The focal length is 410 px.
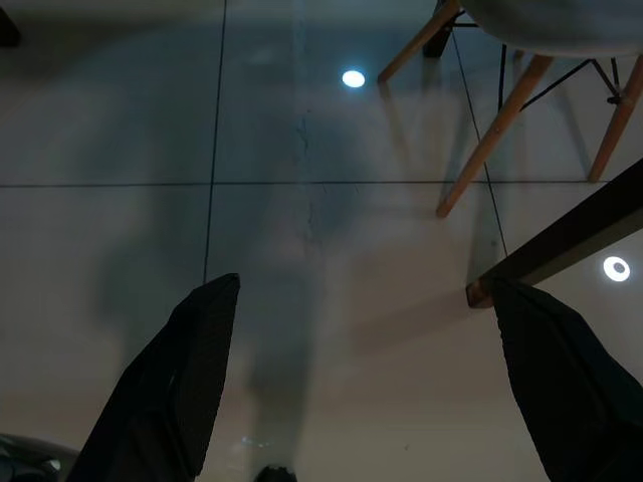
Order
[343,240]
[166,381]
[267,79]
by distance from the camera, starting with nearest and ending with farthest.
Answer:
[166,381] < [343,240] < [267,79]

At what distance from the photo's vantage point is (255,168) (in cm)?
85.3

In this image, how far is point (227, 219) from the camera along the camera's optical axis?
0.81 meters

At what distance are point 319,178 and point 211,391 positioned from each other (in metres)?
0.78

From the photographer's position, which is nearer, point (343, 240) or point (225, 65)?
point (343, 240)

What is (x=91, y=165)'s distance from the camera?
2.779ft

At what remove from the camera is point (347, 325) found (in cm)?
73.1

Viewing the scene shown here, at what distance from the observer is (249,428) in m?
0.65

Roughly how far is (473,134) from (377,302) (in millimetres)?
450

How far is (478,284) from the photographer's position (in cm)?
74.4

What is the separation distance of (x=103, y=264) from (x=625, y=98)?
101.0cm

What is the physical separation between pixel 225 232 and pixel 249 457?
0.40 m

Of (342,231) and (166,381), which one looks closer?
(166,381)

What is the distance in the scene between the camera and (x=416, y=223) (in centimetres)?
82.2

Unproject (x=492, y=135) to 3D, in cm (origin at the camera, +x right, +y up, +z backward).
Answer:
(27.9, 16.4, -66.1)

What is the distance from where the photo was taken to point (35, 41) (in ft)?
3.12

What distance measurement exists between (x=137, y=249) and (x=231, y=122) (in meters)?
0.34

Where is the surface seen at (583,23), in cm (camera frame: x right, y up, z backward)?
(30.4, 24.6, -47.2)

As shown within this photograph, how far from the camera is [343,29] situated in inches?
39.64

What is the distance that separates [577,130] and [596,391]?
1044 millimetres

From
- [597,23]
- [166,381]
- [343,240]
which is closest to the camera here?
[166,381]

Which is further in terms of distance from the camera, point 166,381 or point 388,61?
point 388,61

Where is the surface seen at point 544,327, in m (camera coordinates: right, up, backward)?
(0.046, -0.019, -0.084)
